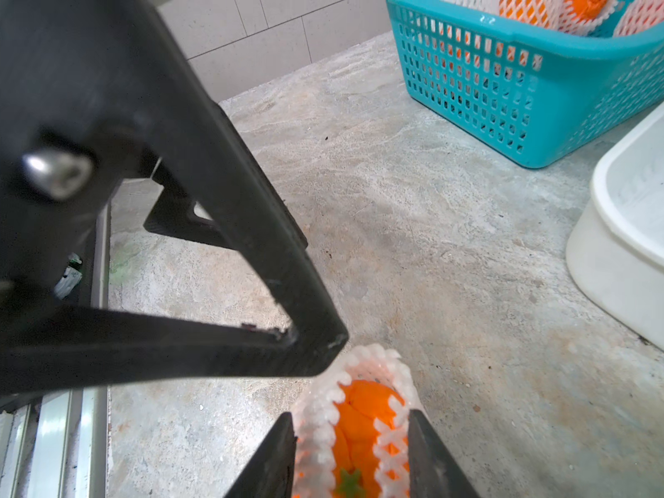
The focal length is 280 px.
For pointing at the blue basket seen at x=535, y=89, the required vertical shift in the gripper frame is up.
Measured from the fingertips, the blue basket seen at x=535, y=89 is 23.4 centimeters away.
